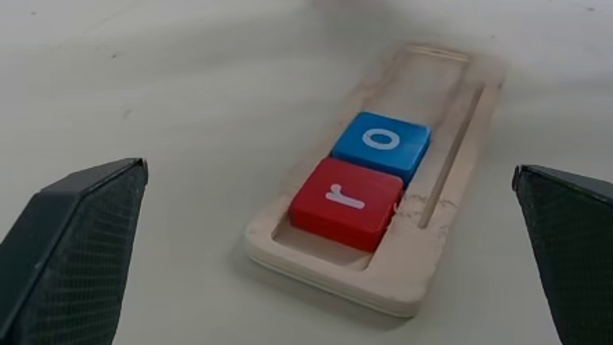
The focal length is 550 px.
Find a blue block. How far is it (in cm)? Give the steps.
Location: (378, 143)
Opposite edges: (346, 130), (421, 157)
Span in the image = √((421 - 346)² + (157 - 130)²) = 80 px
True span ≈ 3.2 cm
Depth = focal length × true span / span in the image = 550 × 3.2 / 80 = 22.0 cm
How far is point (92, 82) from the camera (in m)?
0.29
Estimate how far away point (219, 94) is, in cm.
28.2
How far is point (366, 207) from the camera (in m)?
0.20
